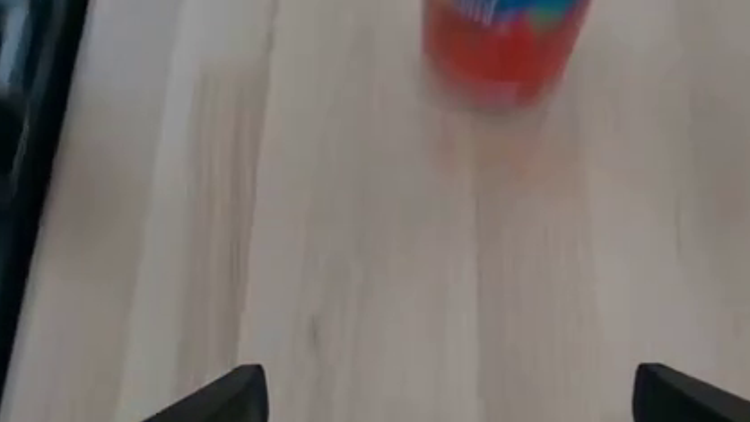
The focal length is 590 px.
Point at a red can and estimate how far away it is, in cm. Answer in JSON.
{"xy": [508, 33], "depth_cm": 21.5}
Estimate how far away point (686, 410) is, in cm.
8.9
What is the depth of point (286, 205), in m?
0.246
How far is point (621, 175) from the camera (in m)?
0.243
